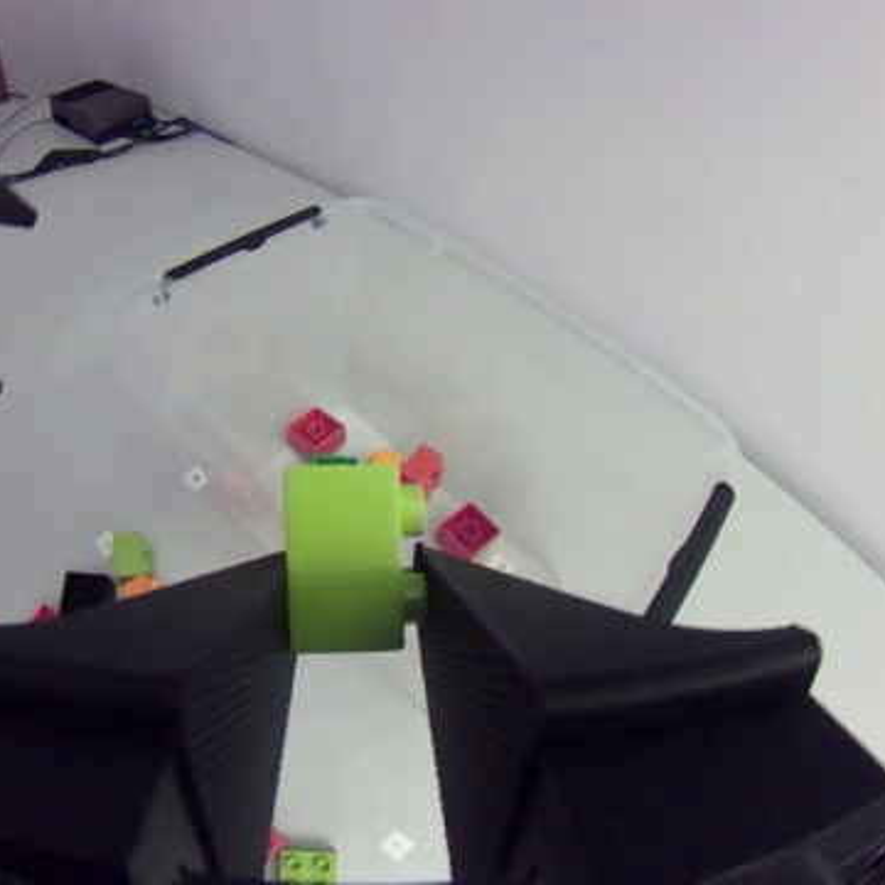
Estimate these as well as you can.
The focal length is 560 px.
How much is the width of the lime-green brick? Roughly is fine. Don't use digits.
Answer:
two centimetres
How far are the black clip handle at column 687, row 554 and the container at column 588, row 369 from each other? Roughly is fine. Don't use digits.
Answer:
twelve centimetres
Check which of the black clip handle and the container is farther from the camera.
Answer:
the container
